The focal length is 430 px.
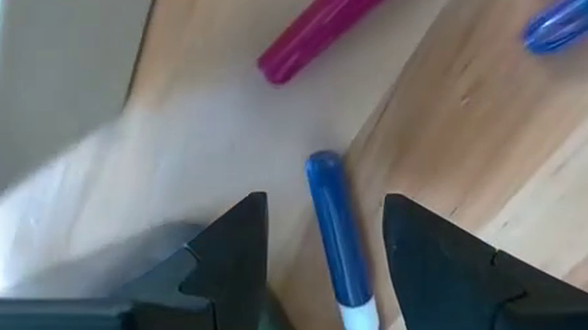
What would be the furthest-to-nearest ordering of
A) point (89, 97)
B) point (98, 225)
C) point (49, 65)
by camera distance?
point (98, 225) → point (89, 97) → point (49, 65)

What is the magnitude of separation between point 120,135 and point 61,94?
0.130 feet

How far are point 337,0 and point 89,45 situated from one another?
0.059 metres

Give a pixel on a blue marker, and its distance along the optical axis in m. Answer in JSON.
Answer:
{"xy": [333, 247], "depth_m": 0.124}

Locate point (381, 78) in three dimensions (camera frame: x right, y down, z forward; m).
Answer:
(0.023, -0.022, 0.110)

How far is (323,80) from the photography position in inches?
4.49

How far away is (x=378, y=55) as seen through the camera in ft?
0.355

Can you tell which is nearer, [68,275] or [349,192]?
[349,192]

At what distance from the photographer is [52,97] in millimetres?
95

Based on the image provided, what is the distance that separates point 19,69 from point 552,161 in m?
0.121

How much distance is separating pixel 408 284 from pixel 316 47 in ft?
0.193

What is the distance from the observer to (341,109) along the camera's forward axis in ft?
0.380

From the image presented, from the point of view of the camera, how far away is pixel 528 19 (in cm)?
9.7

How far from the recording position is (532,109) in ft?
0.343

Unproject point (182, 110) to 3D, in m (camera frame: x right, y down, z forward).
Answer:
(-0.033, -0.016, 0.128)

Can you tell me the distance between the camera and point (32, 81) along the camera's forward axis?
0.085 m

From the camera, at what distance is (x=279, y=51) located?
0.352ft
